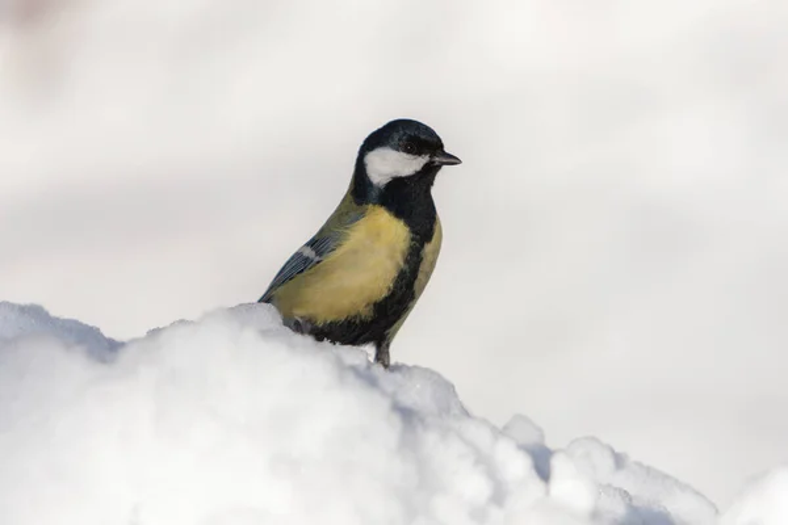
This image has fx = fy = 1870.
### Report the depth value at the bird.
58.4 centimetres

